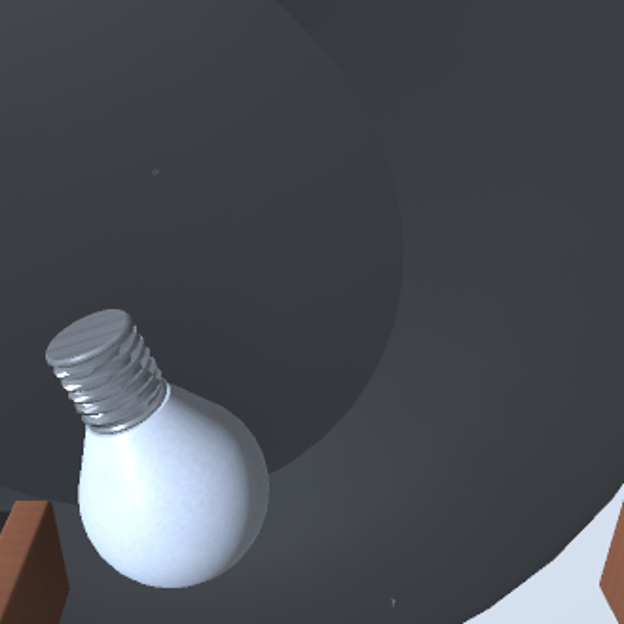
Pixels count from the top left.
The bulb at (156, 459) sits 10.3 cm from the camera.
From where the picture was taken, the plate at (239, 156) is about 10.6 cm away.
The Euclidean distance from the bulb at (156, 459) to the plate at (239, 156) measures 4.6 cm.
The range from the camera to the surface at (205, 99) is 10.2 cm.
